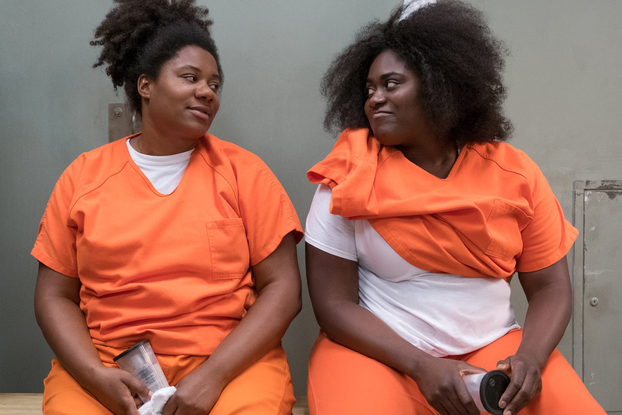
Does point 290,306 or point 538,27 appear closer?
point 290,306

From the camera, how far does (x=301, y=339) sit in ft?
7.23

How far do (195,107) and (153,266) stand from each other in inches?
19.0

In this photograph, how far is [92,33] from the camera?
2.09 metres

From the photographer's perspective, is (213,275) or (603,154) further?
(603,154)

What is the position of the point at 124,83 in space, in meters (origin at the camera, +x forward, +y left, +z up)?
(1.85, 0.63, 0.42)

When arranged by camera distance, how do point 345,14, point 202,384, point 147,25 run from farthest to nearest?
point 345,14 > point 147,25 > point 202,384

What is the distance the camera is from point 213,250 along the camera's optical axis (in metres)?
1.54

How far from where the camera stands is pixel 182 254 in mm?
1503

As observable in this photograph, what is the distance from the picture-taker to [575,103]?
2182mm

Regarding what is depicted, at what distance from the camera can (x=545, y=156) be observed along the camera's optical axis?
2199 mm

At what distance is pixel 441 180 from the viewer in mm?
1544

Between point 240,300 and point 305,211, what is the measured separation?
692mm

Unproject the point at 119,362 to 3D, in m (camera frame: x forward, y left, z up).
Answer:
(1.40, 0.49, -0.40)

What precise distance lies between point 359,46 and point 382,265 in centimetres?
70

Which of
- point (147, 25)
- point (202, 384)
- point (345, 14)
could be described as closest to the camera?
point (202, 384)

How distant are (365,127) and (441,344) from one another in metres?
0.69

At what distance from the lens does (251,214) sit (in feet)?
5.33

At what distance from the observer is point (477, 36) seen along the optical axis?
65.8 inches

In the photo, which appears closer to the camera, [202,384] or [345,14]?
[202,384]

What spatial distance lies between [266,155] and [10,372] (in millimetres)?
1335

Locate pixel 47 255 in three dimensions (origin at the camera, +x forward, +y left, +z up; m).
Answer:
(1.57, 0.76, -0.14)

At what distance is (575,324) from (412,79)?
1.25 metres
